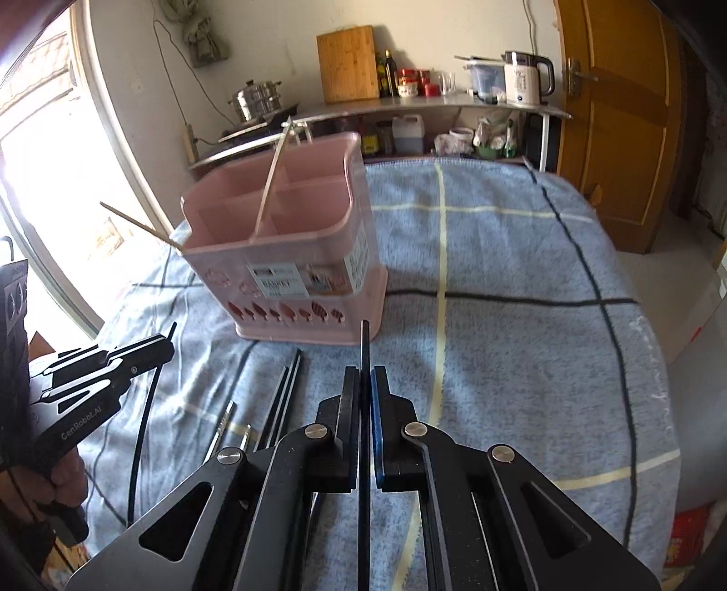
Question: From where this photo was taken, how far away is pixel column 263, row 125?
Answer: 100.8cm

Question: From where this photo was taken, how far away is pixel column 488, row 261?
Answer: 25.6cm

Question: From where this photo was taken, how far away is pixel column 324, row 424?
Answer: 7.6cm

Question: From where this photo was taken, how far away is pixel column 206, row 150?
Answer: 126.3cm

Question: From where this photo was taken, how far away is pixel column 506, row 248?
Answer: 26.3cm

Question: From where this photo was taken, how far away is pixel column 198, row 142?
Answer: 119.2cm

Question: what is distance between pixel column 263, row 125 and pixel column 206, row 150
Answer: 54.2cm

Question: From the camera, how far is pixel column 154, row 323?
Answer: 30.3cm

